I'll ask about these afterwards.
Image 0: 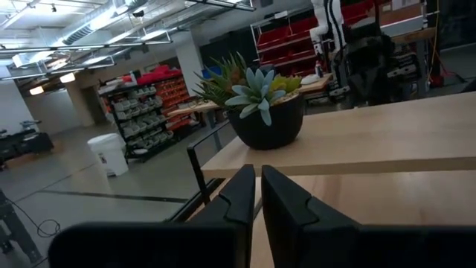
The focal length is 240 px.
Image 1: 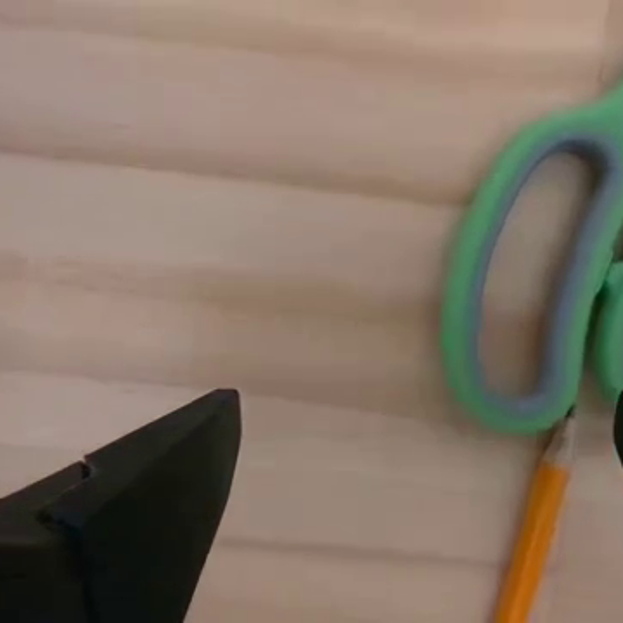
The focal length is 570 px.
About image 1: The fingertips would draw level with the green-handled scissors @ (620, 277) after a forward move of 2.4 centimeters.
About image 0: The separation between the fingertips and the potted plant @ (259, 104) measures 15.8 centimeters.
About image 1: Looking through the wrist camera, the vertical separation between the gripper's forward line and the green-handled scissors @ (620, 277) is 2.0 centimeters up.
